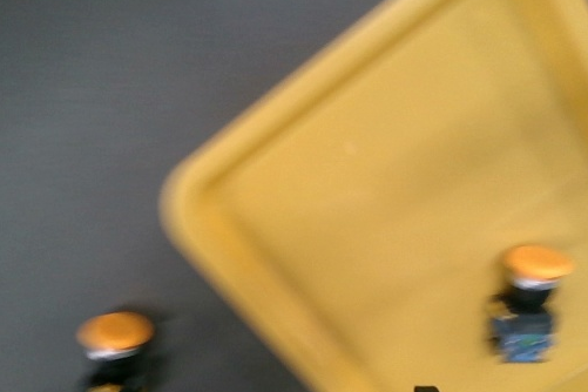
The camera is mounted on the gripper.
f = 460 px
### Quick question, how long is the orange-yellow cap at (114, 331), in centimeters? Reply in plain English.
Probably 5.5cm.

### Quick one: depth of the orange-yellow cap at (114, 331), in centimeters? Reply in plain English.
Close to 31.4cm.

### So how far away from us is the yellow tray in this picture, in centimeters? Reply in plain English.
29.0cm from the camera.

